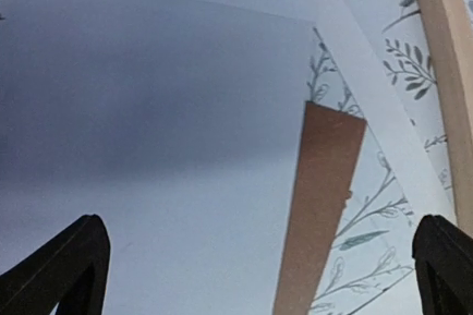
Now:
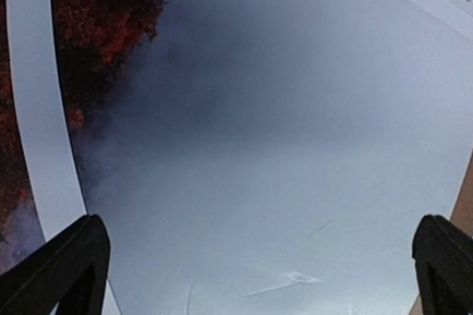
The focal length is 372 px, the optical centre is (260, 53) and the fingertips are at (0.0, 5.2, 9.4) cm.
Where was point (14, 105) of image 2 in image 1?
out of view
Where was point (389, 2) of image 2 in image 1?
[158, 6]
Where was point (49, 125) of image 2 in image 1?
out of view
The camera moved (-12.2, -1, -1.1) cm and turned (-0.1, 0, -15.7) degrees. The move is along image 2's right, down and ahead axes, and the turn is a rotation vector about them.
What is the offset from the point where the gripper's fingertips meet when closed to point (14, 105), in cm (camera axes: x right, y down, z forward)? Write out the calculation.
In image 1: out of view, so can't triangulate
Estimated depth: about 15.1 cm
Right of the camera: about -11.8 cm
Down from the camera: about 2.5 cm
Offset = (right, down, depth) - fingertips = (-11.8, 2.5, 15.1) - (0.0, 5.2, 9.4) = (-11.8, -2.7, 5.7) cm
If I closed now, would that point be between the fingertips? no
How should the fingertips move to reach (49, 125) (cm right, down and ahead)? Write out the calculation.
In image 1: out of view, so can't triangulate
Estimated depth: about 15.4 cm
Right of the camera: about -9.9 cm
Down from the camera: about 3.4 cm
Offset = (right, down, depth) - fingertips = (-9.9, 3.4, 15.4) - (0.0, 5.2, 9.4) = (-9.9, -1.8, 6.0) cm
If I closed now, would that point be between the fingertips? no
